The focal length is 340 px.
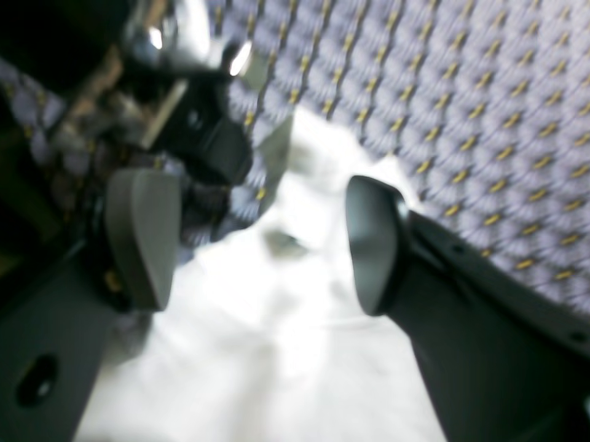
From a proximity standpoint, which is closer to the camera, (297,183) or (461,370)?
(461,370)

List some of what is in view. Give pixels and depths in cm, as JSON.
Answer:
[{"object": "white cloth", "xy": [260, 344], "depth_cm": 23.6}]

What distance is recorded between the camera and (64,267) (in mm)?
66

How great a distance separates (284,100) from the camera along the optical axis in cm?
26.1

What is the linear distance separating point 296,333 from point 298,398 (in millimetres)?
43

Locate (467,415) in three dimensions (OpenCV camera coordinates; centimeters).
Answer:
(3.4, 3.9, 7.0)

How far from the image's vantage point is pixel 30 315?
0.057 metres

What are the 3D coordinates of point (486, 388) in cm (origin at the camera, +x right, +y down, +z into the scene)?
(3.5, 3.1, 6.6)

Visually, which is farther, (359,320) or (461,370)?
(359,320)

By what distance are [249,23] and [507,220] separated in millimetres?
247

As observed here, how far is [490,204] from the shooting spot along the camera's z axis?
26.5 centimetres

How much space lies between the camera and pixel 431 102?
0.272m

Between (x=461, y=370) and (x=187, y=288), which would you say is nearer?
(x=461, y=370)

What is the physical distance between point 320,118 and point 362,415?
0.705ft

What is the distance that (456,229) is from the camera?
0.852ft

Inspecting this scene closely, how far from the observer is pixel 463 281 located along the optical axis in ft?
0.227

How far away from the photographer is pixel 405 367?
239 millimetres

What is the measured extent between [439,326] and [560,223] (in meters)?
0.251
